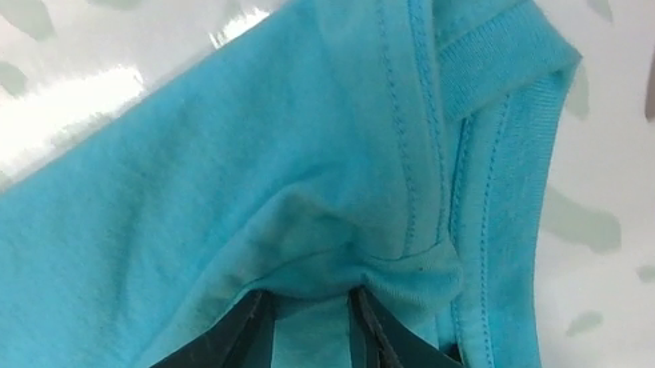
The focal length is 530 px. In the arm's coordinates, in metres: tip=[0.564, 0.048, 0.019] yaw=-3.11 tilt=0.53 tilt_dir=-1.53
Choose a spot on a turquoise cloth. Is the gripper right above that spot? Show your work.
Turquoise cloth: pixel (364, 140)
Where the gripper would land: (307, 295)
Gap right in the image ≈ 0.014 m
Gap up in the image ≈ 0.046 m
Image right, in the arm's axes = (cos(yaw), sin(yaw)) = (cos(-3.11), sin(-3.11)) = (-1.000, -0.032)
Image up, in the arm's axes = (-sin(yaw), cos(yaw)) = (0.032, -1.000)
Move = gap right × image right + gap up × image up = 0.014 × (-1.000, -0.032) + 0.046 × (0.032, -1.000) = (-0.013, -0.046) m
Goal = tip + move = (0.564, 0.048) + (-0.013, -0.046) = (0.551, 0.002) m
Length of the move = √((-0.013)² + (-0.046)²) = 0.048 m
Lined up (within 0.02 m)? 0.048 ≥ 0.02, so no
